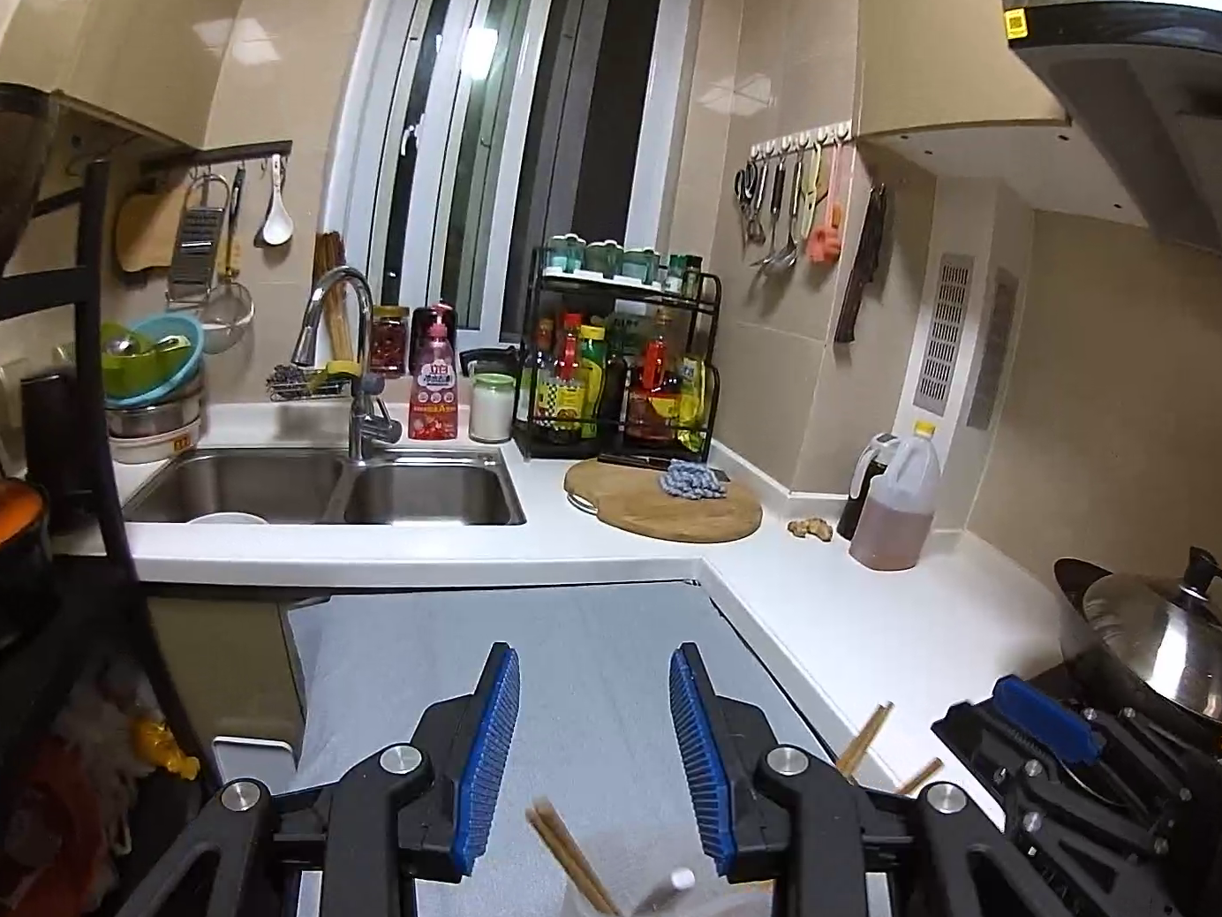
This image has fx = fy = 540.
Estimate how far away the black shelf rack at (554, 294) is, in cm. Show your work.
True size: about 41.9 cm
Edge pixels: (519, 353), (716, 370)
Size in the image = sqrt((716 - 519)^2 + (370 - 353)^2) = 198 px
Depth = focal length * true size / size in the image = 540 * 41.9 / 198 = 114.3 cm
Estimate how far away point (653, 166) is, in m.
1.099
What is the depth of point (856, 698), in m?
0.505
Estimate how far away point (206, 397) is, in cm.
96.0
